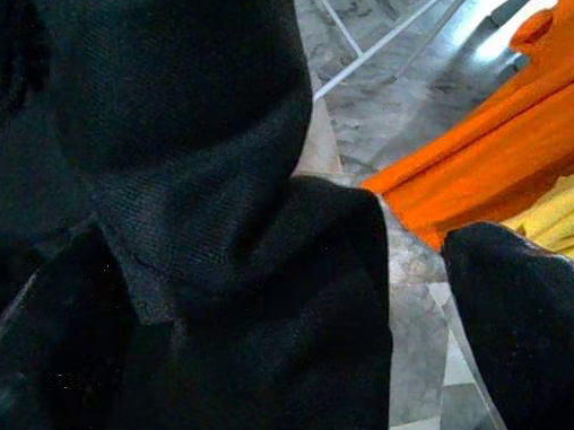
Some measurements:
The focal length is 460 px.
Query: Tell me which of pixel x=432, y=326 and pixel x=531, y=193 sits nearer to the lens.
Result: pixel x=531, y=193
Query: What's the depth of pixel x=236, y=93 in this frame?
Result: 7.5 cm
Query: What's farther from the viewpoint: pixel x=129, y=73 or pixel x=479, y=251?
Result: pixel x=479, y=251
